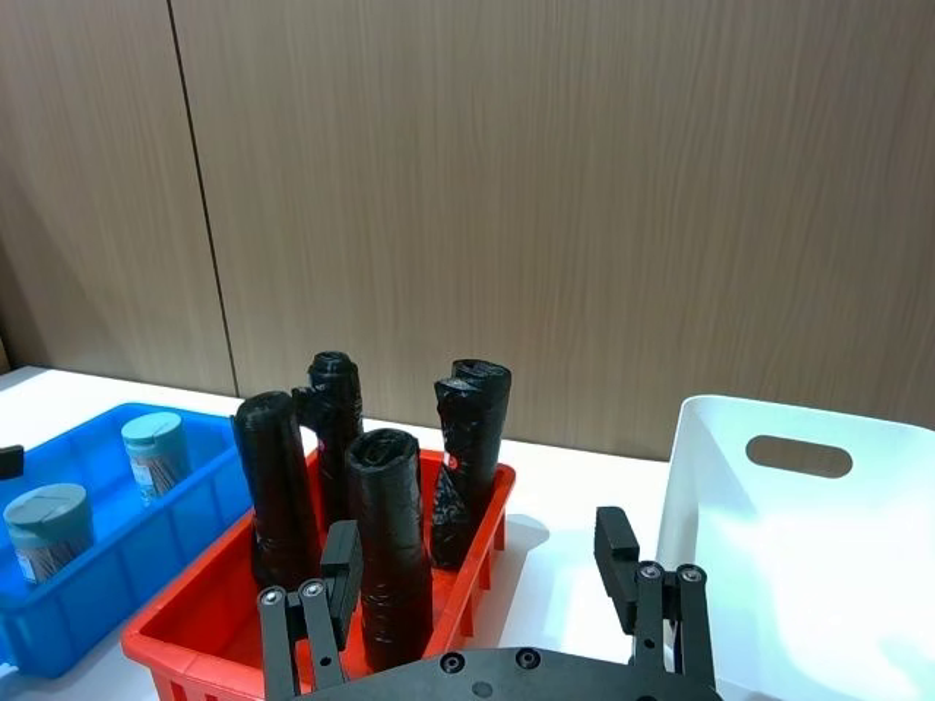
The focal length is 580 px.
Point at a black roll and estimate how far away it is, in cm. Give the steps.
Position in the image: (287, 554)
Opposite edges: (251, 494), (307, 487)
Size in pixels = sqrt((307 - 251)^2 + (494 - 487)^2) = 56 px
Actual size ≈ 3.7 cm
Depth = focal length * actual size / size in pixels = 580 * 3.7 / 56 = 38.3 cm
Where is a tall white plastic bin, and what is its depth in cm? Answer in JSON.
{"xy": [820, 562], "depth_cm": 46.6}
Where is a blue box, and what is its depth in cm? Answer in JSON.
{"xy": [53, 621], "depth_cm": 36.6}
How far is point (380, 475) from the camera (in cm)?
31.1
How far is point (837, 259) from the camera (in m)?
0.50
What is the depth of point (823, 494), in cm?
48.2
